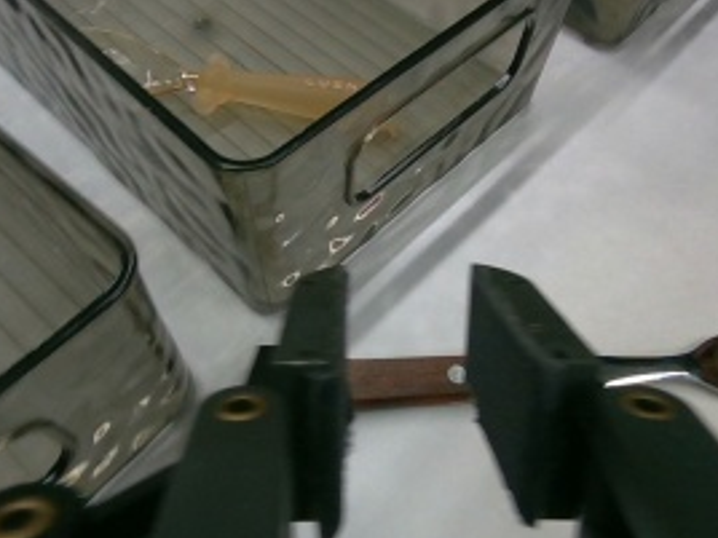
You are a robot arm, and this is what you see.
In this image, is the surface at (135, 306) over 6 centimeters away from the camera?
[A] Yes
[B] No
A
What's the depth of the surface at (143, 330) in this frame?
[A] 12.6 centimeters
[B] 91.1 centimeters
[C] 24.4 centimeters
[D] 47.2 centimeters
A
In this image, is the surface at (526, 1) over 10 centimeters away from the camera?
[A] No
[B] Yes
B
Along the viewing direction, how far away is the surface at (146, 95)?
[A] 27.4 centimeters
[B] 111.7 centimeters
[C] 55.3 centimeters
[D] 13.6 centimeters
D
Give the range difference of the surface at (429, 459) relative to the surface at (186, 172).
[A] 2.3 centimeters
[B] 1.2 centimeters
A
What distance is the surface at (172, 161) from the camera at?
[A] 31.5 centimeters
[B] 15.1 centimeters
B
